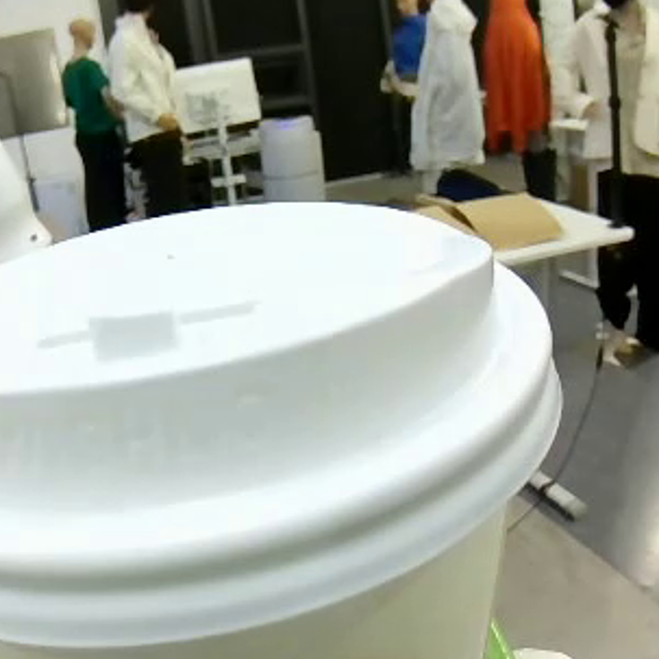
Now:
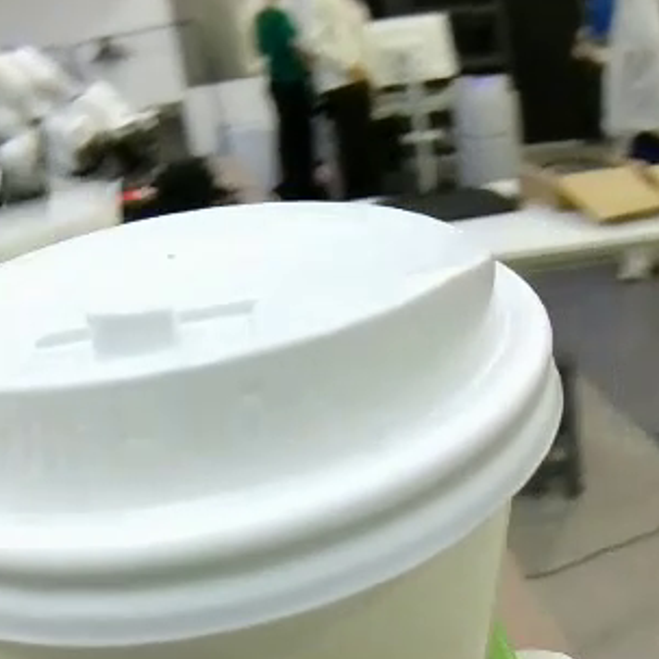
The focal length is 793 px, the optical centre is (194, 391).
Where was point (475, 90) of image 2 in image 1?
[280, 132]
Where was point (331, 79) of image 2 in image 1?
[142, 127]
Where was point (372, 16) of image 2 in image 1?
[180, 64]
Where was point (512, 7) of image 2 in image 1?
[315, 48]
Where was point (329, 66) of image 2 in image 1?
[139, 114]
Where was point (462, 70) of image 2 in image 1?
[264, 114]
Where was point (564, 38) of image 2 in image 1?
[372, 74]
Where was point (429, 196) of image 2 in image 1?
hidden
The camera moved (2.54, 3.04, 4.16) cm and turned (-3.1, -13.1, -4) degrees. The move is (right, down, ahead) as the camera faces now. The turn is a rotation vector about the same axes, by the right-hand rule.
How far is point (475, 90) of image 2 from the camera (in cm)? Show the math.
Match in image 1: (280, 132)
Lens distortion: too large to triangulate
Estimated depth ~ 415.8 cm
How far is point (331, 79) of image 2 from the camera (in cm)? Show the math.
Match in image 1: (142, 127)
Lens distortion: too large to triangulate
Estimated depth ~ 398.4 cm
